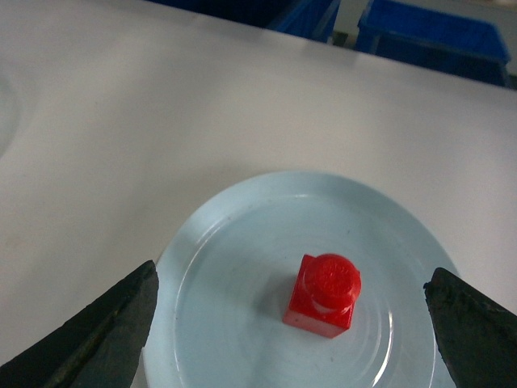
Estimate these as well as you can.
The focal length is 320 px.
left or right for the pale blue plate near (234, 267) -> left
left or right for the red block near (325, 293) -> right
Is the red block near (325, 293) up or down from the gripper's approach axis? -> down
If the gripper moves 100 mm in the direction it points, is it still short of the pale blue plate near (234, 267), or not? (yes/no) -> no
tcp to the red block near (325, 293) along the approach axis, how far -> ~0.033 m
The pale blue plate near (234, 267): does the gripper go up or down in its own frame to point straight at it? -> down
